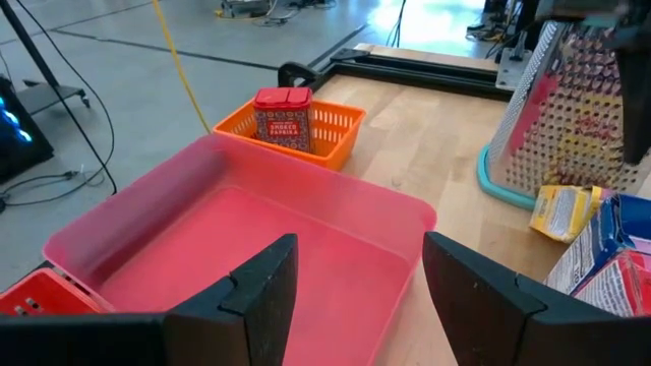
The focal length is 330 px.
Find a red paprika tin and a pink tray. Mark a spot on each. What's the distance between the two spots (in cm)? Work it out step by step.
Red paprika tin: at (283, 116), depth ≈ 37.6 cm
Pink tray: at (234, 224), depth ≈ 34.2 cm
Gap in the image plane ≈ 12.8 cm
Depth gap = 37.6 − 34.2 = 3.4 cm
Total distance = √(gap in the image plane² + depth gap²) = √(12.8² + 3.4²) = 13.2 cm
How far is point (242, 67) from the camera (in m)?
2.796
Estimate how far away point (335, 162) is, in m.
0.354
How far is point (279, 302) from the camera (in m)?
0.080
